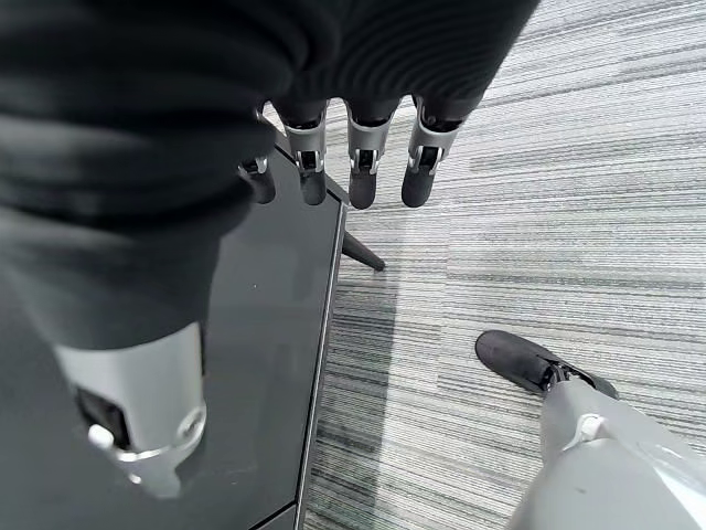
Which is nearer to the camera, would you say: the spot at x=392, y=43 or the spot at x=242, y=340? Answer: the spot at x=392, y=43
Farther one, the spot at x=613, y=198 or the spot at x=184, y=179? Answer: the spot at x=613, y=198
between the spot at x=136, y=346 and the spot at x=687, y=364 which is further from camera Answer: the spot at x=687, y=364
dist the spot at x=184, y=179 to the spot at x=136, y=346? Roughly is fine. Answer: approximately 3 centimeters
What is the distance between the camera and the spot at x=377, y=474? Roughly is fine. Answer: approximately 59 centimeters
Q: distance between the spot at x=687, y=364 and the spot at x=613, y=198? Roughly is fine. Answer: approximately 24 centimeters
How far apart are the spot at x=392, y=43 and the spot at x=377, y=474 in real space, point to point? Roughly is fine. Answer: approximately 64 centimeters
